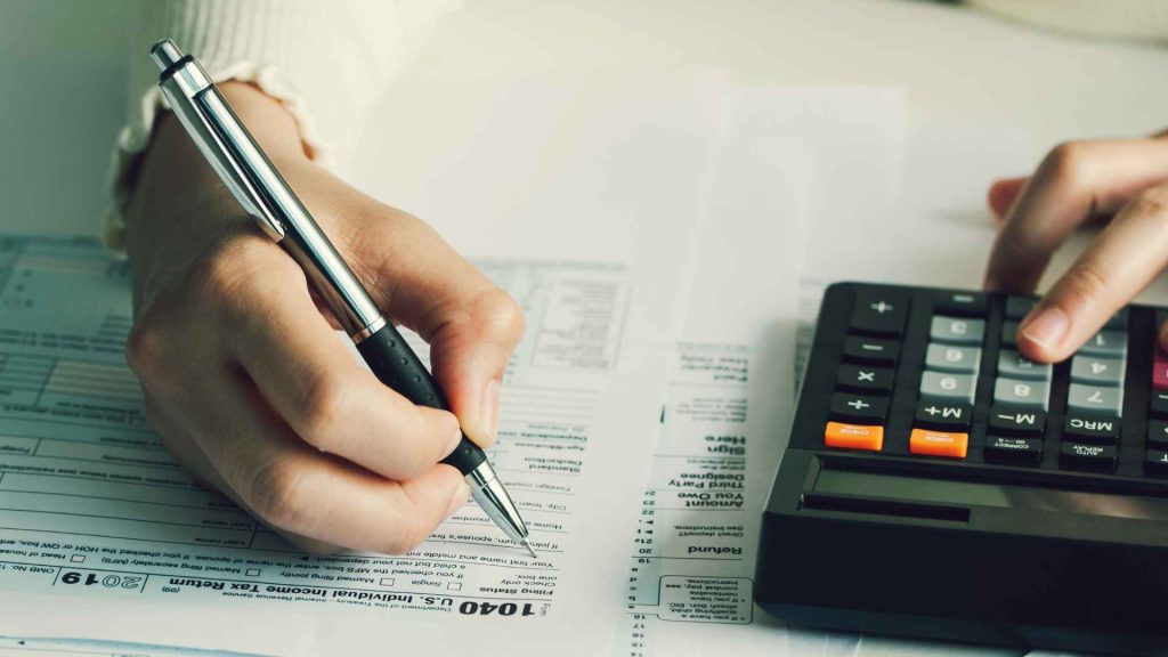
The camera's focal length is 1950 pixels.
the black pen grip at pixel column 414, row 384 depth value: 42.1 cm
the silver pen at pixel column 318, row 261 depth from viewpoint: 42.1 cm
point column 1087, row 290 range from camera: 47.3 cm
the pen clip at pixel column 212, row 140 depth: 41.1 cm
